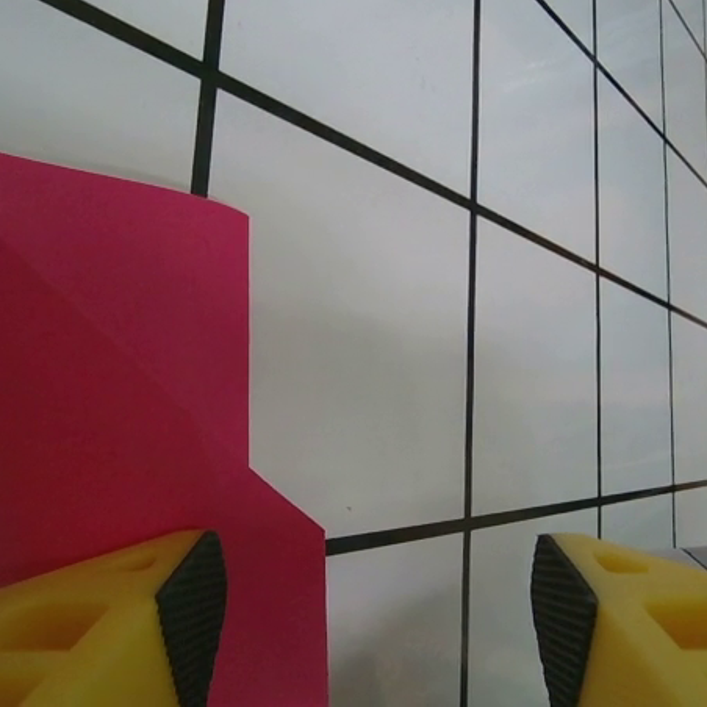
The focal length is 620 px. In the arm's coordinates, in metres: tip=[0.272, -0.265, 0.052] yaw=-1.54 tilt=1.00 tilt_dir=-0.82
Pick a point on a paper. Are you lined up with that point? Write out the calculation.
Paper: pixel (61, 308)
Spot straight below the gripper: (260, 536)
Error right in the image ≈ -0.035 m
Error up in the image ≈ 0.038 m
Image right, in the arm's axes = (cos(yaw), sin(yaw)) = (cos(-1.54), sin(-1.54)) = (0.031, -1.000)
Image up, in the arm's axes = (-sin(yaw), cos(yaw)) = (1.000, 0.031)
Move = error right · image right + error up · image up = -0.035 · (0.031, -1.000) + 0.038 · (1.000, 0.031) = (0.037, 0.036) m
Target = tip + move = (0.272, -0.265) + (0.037, 0.036) = (0.309, -0.229) m
Distance to move = √(0.037² + 0.036²) = 0.052 m
Lined up (within 0.02 m)? 0.052 ≥ 0.02, so no
